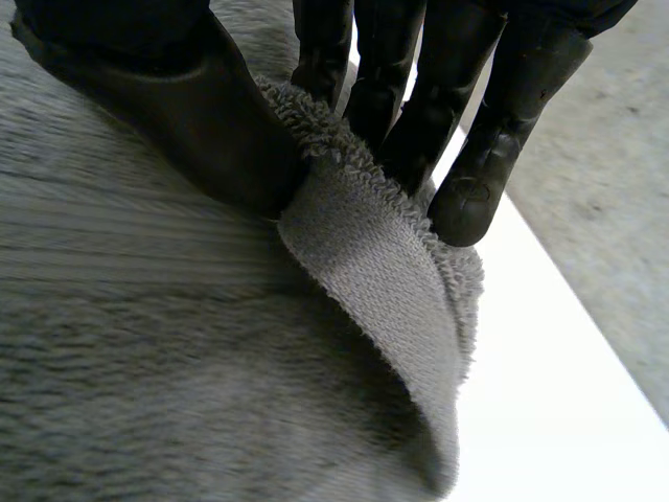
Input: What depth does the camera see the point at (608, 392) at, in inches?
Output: Roughly 15.8 inches
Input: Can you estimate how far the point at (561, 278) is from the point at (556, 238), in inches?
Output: Roughly 2.1 inches
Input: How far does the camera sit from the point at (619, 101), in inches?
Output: Roughly 19.0 inches
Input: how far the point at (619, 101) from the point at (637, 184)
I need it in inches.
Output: Roughly 3.9 inches
